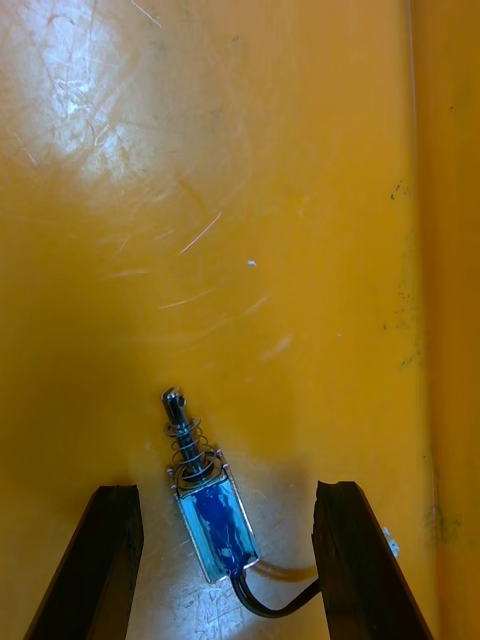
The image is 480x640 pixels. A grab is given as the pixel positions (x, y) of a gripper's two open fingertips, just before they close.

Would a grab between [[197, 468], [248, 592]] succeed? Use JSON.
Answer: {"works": false, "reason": "too_narrow"}

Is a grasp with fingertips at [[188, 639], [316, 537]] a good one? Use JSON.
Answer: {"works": true}

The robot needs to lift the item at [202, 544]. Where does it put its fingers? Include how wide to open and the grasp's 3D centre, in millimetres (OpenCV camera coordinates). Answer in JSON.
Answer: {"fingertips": [[159, 577], [280, 494]], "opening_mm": 41, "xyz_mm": [-2, 66, 114]}

